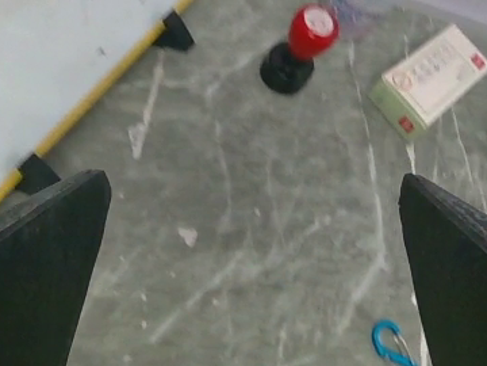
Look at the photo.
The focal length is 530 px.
[request] So how far away from us is the blue S-shaped clip in this picture?
A) 559 mm B) 862 mm C) 363 mm D) 1328 mm
[reply] C)
[request] How far across, left or right, is the blue S-shaped clip from the jaws?
A) 86 mm right B) 86 mm left
[reply] A)
